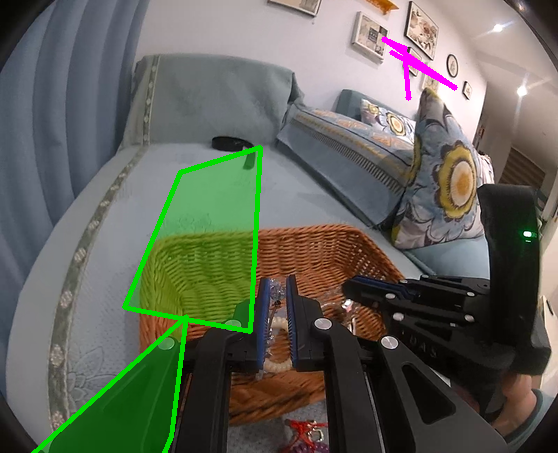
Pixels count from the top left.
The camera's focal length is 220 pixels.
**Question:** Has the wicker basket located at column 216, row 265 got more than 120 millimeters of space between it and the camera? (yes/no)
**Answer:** Yes

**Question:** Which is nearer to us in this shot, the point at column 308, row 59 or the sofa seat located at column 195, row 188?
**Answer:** The sofa seat located at column 195, row 188

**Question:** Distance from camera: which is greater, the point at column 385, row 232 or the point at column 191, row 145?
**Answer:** The point at column 191, row 145

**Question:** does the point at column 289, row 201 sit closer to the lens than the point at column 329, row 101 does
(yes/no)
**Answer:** Yes

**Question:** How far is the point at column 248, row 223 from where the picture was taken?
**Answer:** 386 millimeters

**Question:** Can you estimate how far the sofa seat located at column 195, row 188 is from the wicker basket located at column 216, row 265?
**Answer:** 288 millimeters

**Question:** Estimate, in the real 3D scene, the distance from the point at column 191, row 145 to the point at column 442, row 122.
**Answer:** 880 millimeters

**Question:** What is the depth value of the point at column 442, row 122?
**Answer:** 311 millimeters

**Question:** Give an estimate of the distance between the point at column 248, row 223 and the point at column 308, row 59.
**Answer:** 1178 millimeters

